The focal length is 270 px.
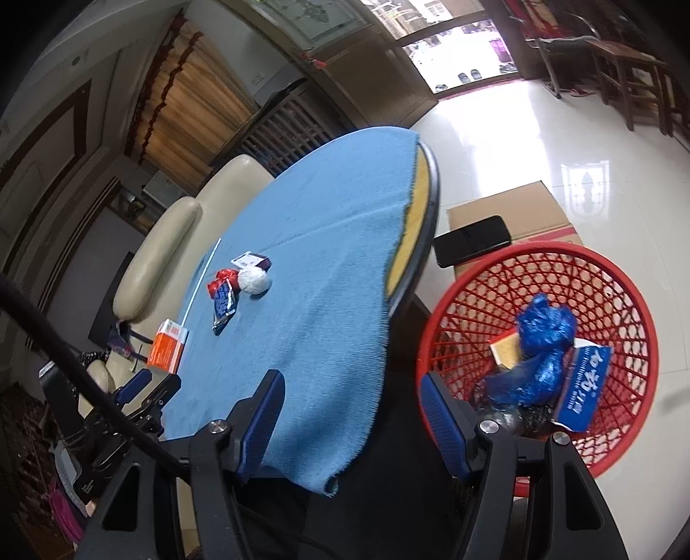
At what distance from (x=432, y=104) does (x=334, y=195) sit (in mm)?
2321

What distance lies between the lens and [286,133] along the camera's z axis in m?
1.918

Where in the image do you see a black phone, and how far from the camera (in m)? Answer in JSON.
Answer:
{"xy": [472, 239], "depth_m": 0.420}

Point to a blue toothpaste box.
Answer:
(584, 388)

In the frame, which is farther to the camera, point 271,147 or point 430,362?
point 271,147

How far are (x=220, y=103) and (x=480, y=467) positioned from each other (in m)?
3.578

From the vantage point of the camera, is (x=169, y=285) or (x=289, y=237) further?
(x=169, y=285)

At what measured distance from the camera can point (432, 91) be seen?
179.9 cm

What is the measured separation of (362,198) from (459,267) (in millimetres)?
201

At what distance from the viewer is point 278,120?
1.788 m

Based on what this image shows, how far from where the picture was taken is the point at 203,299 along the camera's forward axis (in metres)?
0.648

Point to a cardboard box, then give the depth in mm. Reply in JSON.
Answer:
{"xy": [518, 211], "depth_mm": 387}

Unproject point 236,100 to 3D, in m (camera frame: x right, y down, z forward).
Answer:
(-1.281, -2.328, 2.152)

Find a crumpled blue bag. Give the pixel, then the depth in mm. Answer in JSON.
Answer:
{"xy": [541, 349], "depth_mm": 203}

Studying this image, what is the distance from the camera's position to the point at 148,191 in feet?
10.613

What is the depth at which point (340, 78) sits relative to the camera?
1.385 meters

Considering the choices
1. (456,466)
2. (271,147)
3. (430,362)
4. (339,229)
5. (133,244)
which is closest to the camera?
(456,466)

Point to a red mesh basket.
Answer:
(621,276)

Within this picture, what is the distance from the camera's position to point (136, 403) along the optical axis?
0.645m

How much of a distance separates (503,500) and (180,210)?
109.0 cm

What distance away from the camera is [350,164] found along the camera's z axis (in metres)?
0.485

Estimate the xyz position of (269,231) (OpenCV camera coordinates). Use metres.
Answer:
(-0.176, -0.160, 0.556)
